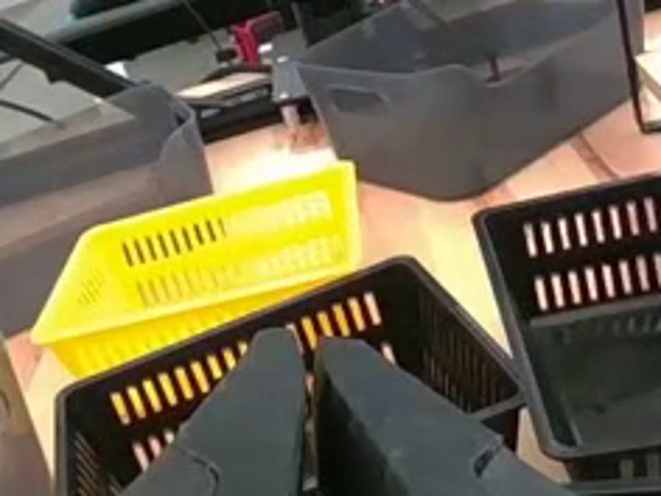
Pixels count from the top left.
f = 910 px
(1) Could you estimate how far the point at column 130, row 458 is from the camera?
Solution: 37.5 cm.
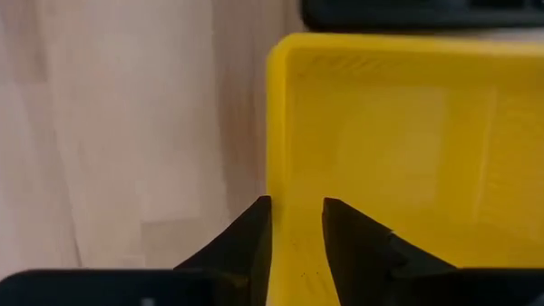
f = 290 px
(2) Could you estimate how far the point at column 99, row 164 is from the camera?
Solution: 21.1 cm.
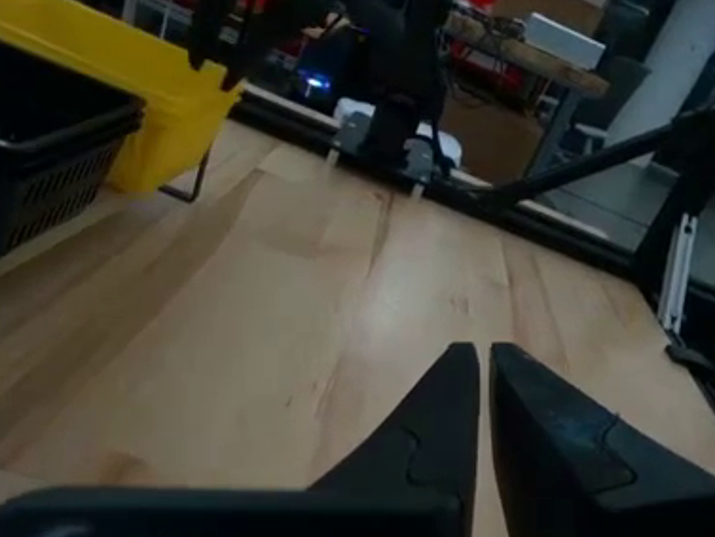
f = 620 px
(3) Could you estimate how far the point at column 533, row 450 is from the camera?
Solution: 7.6 cm.
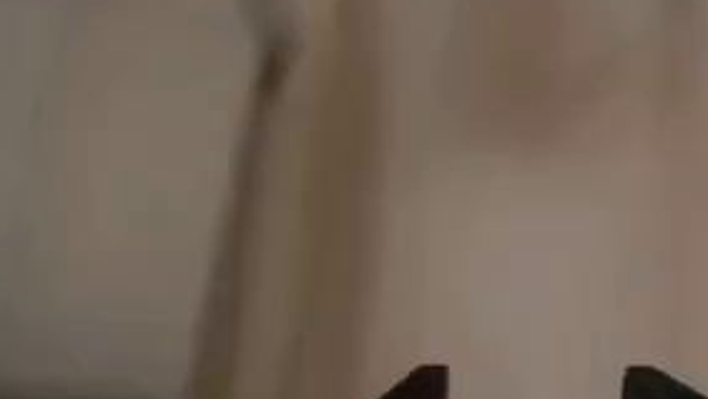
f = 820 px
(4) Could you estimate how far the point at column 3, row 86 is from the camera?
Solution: 28.3 cm.
